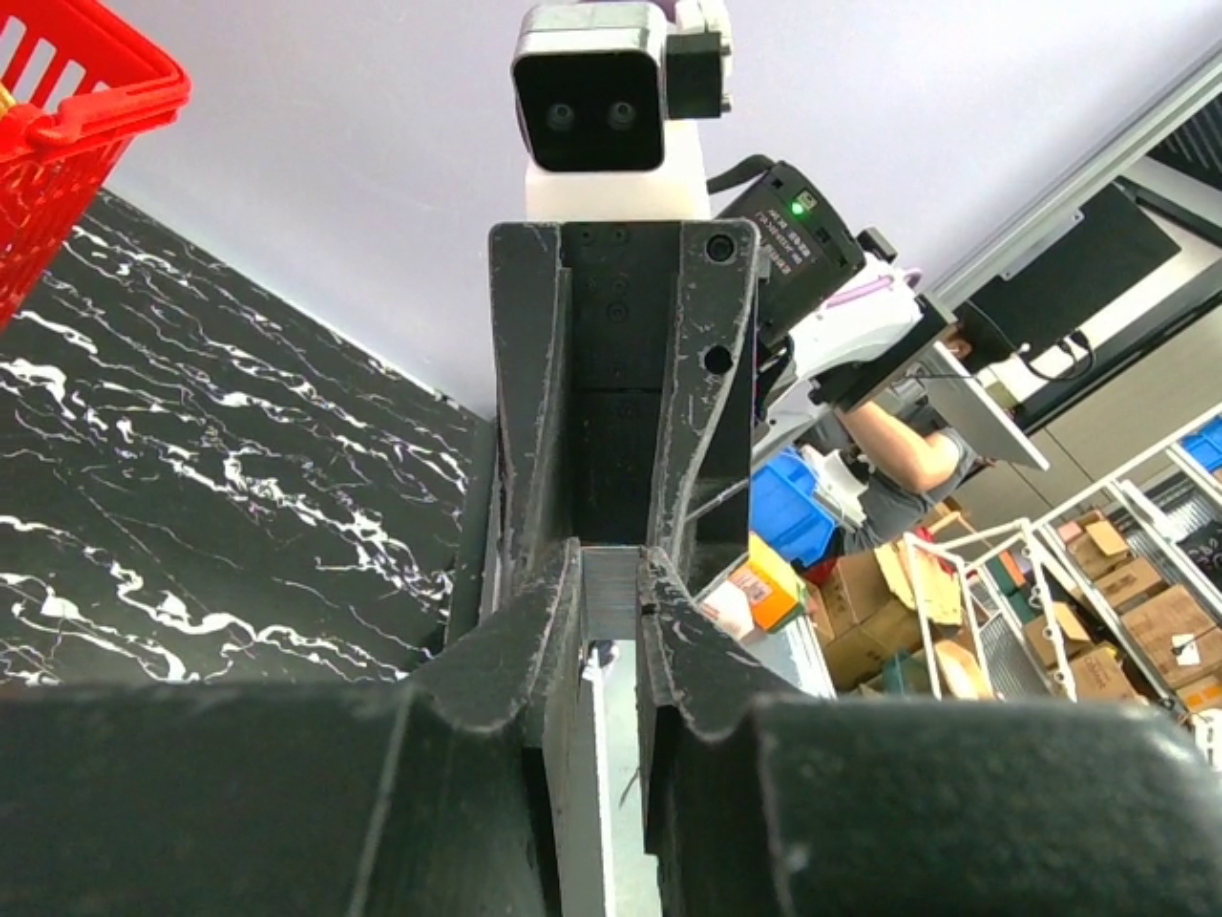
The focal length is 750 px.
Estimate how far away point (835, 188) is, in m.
0.806
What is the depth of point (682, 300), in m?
0.204
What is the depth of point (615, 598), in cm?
15.1
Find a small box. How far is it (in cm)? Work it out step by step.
Location: (1135, 581)
Edge pixels: (1107, 599), (1155, 569)
Span in the image = sqrt((1155 - 1107)^2 + (599 - 569)^2) = 57 px
Physical span ≈ 22.7 cm
Distance = focal length * physical span / span in the image = 750 * 22.7 / 57 = 298.7 cm
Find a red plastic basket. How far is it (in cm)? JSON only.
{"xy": [69, 48], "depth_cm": 41.3}
